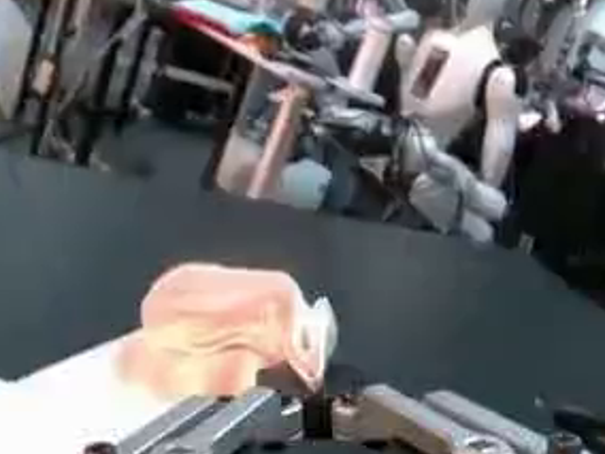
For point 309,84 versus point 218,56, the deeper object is point 218,56.
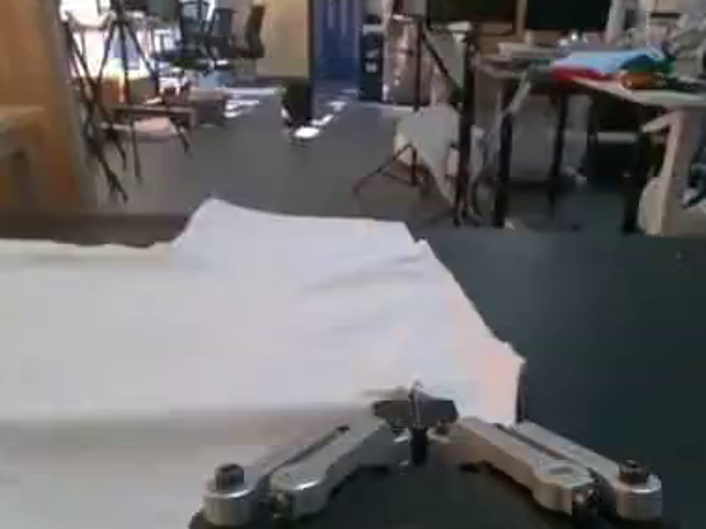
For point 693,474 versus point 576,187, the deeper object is point 576,187.
